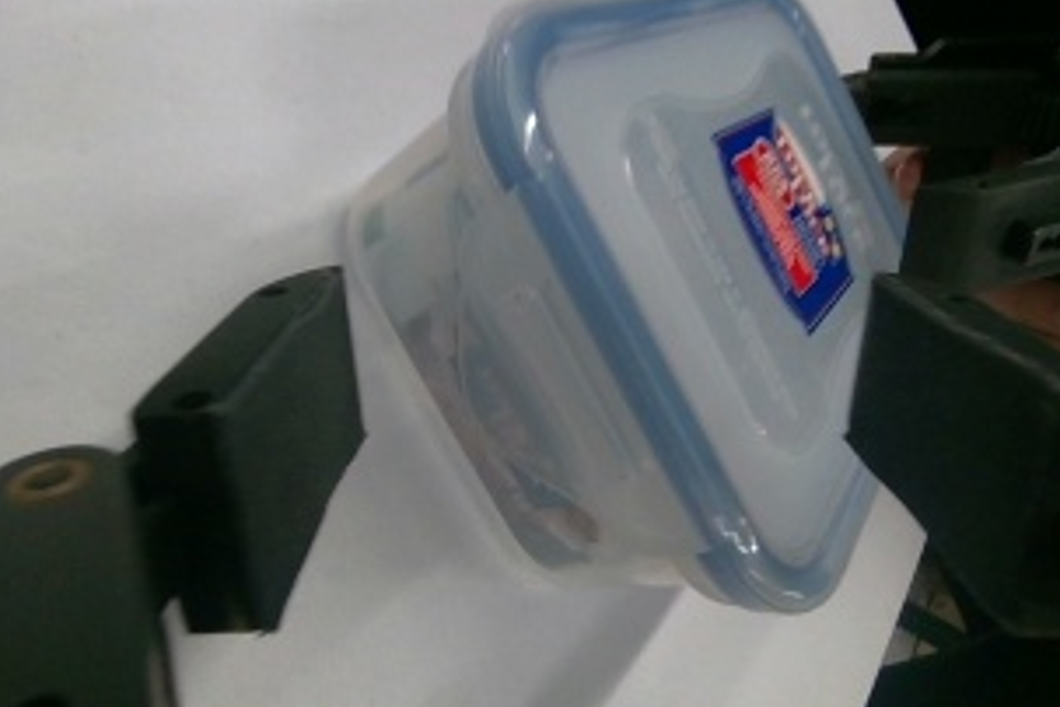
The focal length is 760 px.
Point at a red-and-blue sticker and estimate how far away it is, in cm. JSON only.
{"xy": [774, 187], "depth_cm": 13.4}
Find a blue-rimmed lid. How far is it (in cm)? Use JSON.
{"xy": [673, 134], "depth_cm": 11.5}
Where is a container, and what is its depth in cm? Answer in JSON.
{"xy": [624, 236], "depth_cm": 10.0}
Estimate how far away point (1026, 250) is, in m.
0.163
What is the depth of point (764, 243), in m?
0.124
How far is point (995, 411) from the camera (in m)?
0.080
